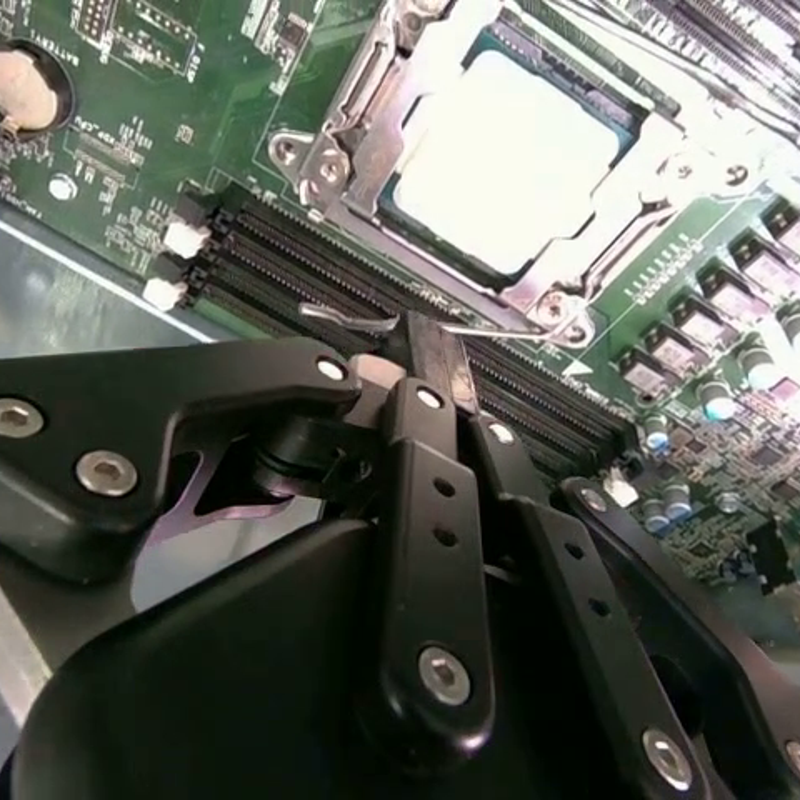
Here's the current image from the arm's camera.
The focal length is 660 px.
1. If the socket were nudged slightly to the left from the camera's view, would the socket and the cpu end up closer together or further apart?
Further apart
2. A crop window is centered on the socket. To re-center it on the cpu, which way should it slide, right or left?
Right
